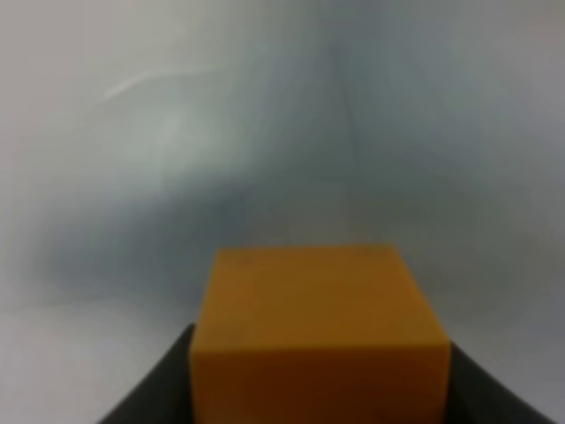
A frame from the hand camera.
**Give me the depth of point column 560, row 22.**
13.1 cm.

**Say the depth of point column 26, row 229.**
14.4 cm.

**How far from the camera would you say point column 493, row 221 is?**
14.2 cm.

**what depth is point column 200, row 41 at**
13.2 cm.

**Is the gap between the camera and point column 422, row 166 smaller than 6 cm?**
Nope.

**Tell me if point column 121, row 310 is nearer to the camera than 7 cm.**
Nope.

